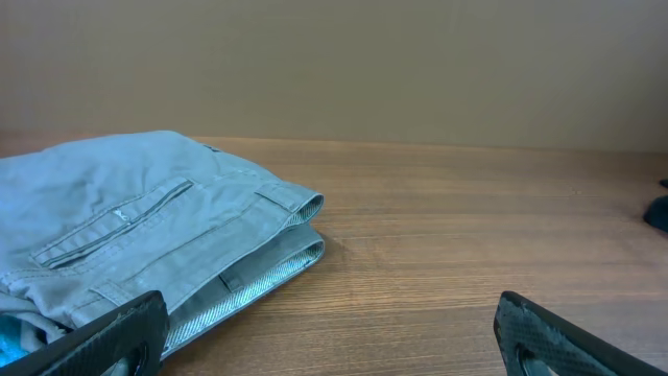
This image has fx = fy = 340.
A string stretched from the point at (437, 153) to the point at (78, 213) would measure 54.2 cm.
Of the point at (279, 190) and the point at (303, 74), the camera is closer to the point at (279, 190).
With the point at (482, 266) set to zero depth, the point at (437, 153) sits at 25.2 cm.
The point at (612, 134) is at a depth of 70.1 cm.
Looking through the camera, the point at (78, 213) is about 27.0 cm away.
